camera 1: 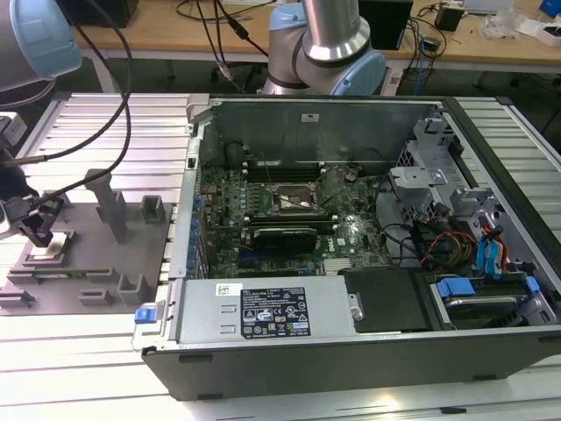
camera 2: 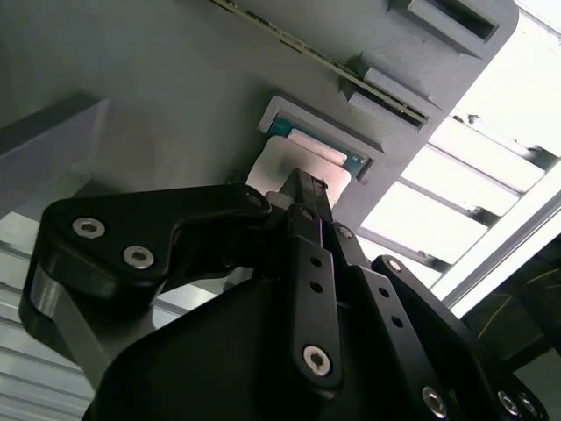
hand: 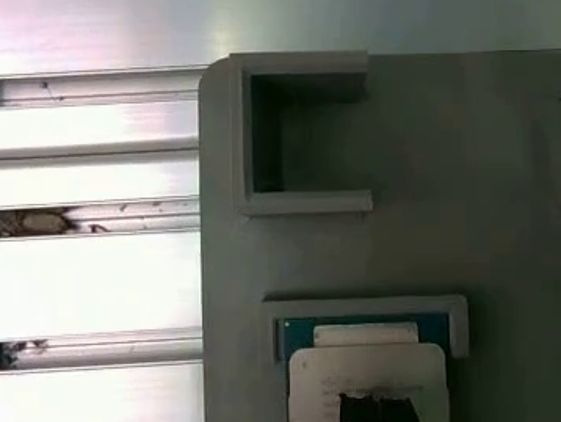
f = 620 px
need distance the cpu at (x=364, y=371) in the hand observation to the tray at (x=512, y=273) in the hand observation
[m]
0.054 m

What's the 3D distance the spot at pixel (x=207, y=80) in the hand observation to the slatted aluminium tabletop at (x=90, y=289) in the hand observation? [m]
0.072 m

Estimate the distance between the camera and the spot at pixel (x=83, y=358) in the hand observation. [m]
0.196 m

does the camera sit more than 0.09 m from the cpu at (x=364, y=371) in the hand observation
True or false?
true

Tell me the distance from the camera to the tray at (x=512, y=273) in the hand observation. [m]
0.180 m

